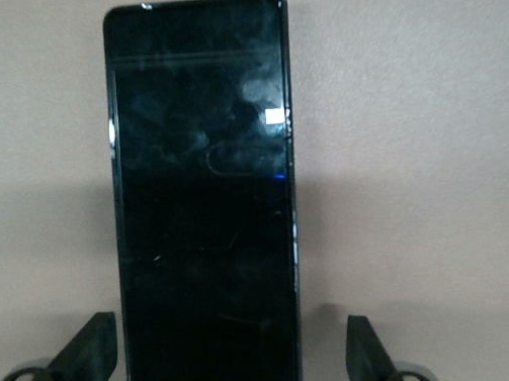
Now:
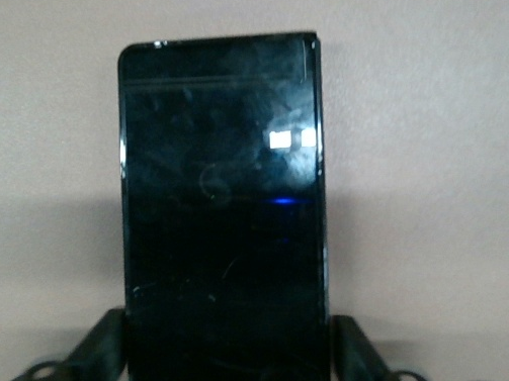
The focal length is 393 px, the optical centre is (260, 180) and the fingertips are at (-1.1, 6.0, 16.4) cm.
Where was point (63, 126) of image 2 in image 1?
[55, 88]
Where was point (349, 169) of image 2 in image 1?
[317, 120]
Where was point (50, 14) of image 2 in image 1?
out of view
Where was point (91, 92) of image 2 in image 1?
[79, 53]
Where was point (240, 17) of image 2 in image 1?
out of view
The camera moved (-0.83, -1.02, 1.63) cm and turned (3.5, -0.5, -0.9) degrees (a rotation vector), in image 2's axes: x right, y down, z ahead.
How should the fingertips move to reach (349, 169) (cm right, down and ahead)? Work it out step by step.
Match in image 1: (317, 120)
Lens distortion: small
Corrected for the turn = (317, 120) rotated by (-3.5, 0.5, 0.9) degrees = (321, 145)
Parallax in x = 321 − 349 = -28 px
Pixels from centre = 321 − 260 = 61 px
Depth = (focal length × move right − pixels from centre × move ahead) / parallax = (393 × (-0.83) − 61 × 1.63) / (-28) = (-326.19 − 99.43) / (-28) = -425.62 / (-28) = 15.2 cm
Right of the camera = (x − centre x) × depth / focal length = (349 − 260) × 15.2 / 393 = 3.4 cm
Down from the camera = (y − centre y) × depth / focal length = (169 − 180) × 15.2 / 393 = -0.4 cm
From the fingertips = (right, down, depth) − fingertips = (3.4, -0.4, 15.2) − (-1.1, 6.0, 16.4) = (4.5, -6.4, -1.2) cm
Between the fingers? no
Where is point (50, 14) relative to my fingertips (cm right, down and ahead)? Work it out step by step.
Match in image 1: out of view, so can't triangulate
Estimated depth ≈ 15.2 cm
Right of the camera = (x − centre x) × depth / focal length = (50 − 260) × 15.2 / 393 = -8.1 cm
Down from the camera = (y − centre y) × depth / focal length = (14 − 180) × 15.2 / 393 = -6.4 cm
From the fingertips = (right, down, depth) − fingertips = (-8.1, -6.4, 15.2) − (-1.1, 6.0, 16.4) = (-7.0, -12.4, -1.2) cm
Between the fingers? no
